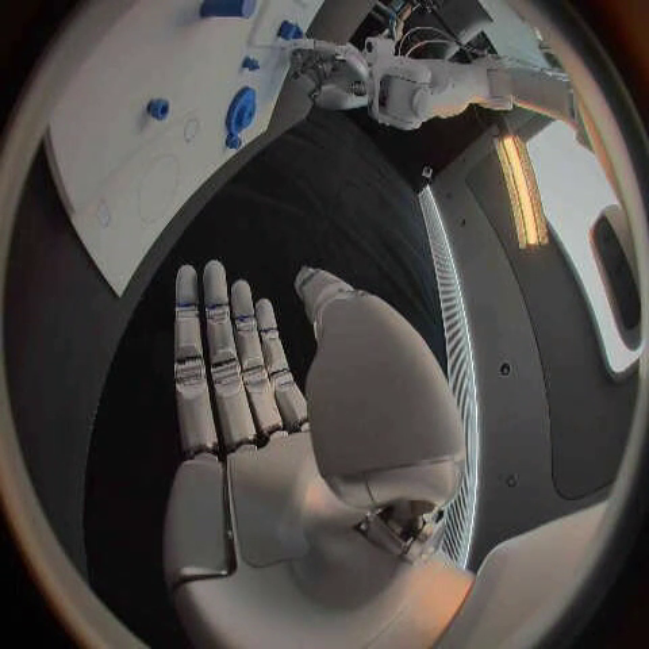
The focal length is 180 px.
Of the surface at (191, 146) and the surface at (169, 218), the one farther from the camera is the surface at (169, 218).
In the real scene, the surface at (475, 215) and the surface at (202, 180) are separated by 2.7m, point to point.
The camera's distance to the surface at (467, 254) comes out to 1.7m.
